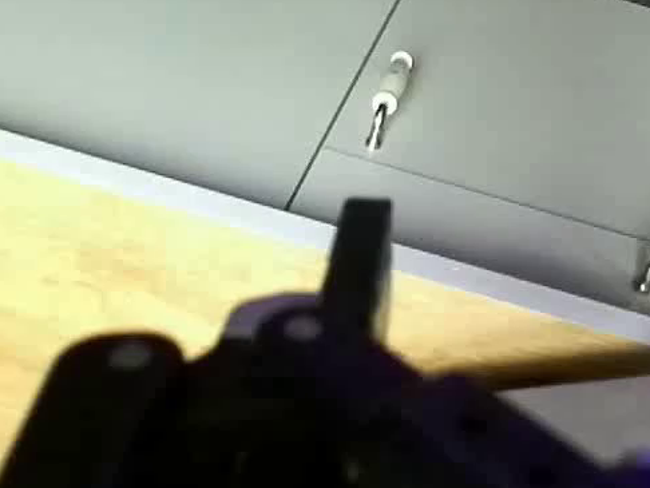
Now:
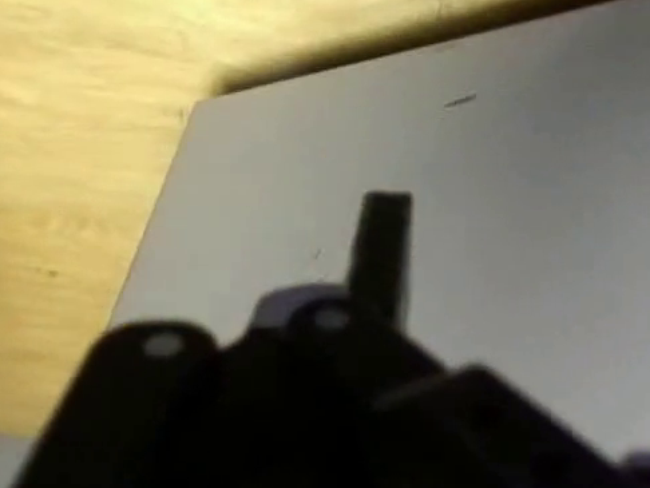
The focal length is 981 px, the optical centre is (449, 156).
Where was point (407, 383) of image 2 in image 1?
on the gripper
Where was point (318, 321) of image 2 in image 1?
on the gripper
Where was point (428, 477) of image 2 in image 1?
on the gripper
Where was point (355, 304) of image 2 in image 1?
on the gripper
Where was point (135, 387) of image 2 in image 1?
on the gripper
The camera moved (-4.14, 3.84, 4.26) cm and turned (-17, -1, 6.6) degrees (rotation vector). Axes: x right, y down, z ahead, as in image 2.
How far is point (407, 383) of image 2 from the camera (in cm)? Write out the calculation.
In image 1: it moves with the camera, so can't triangulate
Estimated depth ≈ 10.4 cm
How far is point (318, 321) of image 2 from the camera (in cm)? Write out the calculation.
In image 1: it moves with the camera, so can't triangulate
Estimated depth ≈ 12.0 cm
